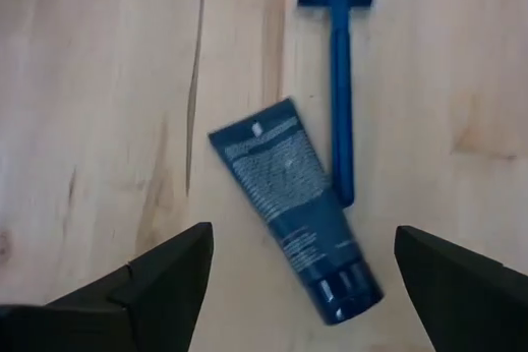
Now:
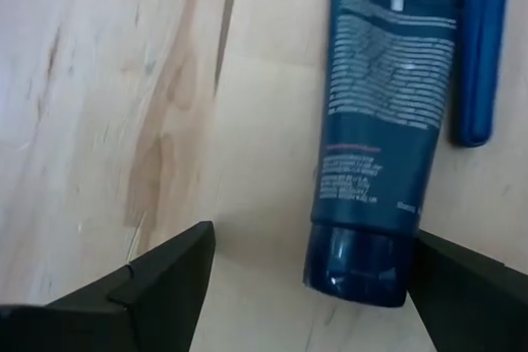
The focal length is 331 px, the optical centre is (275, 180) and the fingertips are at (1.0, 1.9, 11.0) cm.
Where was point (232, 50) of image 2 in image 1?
[195, 167]
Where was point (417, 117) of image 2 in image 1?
[314, 188]
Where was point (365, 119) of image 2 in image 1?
[288, 212]
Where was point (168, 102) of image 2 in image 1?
[156, 207]
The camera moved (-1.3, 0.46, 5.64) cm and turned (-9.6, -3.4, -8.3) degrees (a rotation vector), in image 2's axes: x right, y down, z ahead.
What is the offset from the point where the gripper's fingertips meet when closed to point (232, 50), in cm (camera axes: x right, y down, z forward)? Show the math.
In image 1: (195, 167)
Lens distortion: small
Without the rotation = (195, 167) rotated by (9.6, 3.4, 8.3) degrees = (221, 101)
Disparity in y = 101 - 50 = 51 px
Pixels from centre = 101 - 180 = -79 px
Depth = (focal length * move down - pixels from centre * move ahead) / disparity = (331 * 0.46 - (-79) * 5.64) / 51 = (152.26 - (-445.56)) / 51 = 597.82 / 51 = 11.7 cm
Right of the camera = (x - centre x) * depth / focal length = (232 - 275) * 11.7 / 331 = -1.5 cm
Down from the camera = (y - centre y) * depth / focal length = (50 - 180) * 11.7 / 331 = -4.6 cm
From the fingertips = (right, down, depth) - fingertips = (-1.5, -4.6, 11.7) - (1.0, 1.9, 11.0) = (-2.5, -6.5, 0.7) cm
Between the fingers? no
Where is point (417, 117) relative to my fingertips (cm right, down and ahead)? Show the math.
In image 1: (314, 188)
Lens distortion: small
Without the rotation = (314, 188) rotated by (9.6, 3.4, 8.3) degrees = (337, 139)
Disparity in x = 337 - 417 = -80 px
Pixels from centre = 337 - 275 = 62 px
Depth = (focal length * move right - pixels from centre * move ahead) / disparity = (331 * (-1.3) - 62 * 5.64) / (-80) = (-430.3 - 349.68) / (-80) = -779.98 / (-80) = 9.7 cm
Right of the camera = (x - centre x) * depth / focal length = (417 - 275) * 9.7 / 331 = 4.2 cm
Down from the camera = (y - centre y) * depth / focal length = (117 - 180) * 9.7 / 331 = -1.8 cm
From the fingertips = (right, down, depth) - fingertips = (4.2, -1.8, 9.7) - (1.0, 1.9, 11.0) = (3.2, -3.7, -1.3) cm
Between the fingers? no
